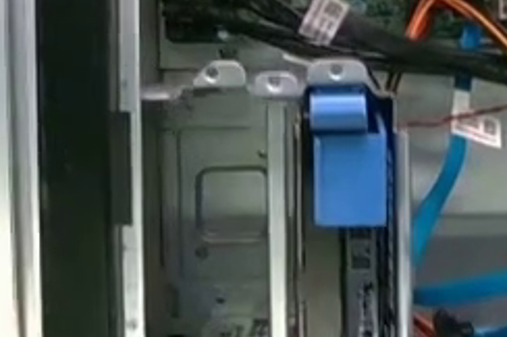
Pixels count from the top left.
The blue latch near column 350, row 140 measures 0.9 inches across.
Physically, the blue latch near column 350, row 140 is about 1.6 inches in length.
The distance between the camera and the blue latch near column 350, row 140 comes out to 9.4 inches.
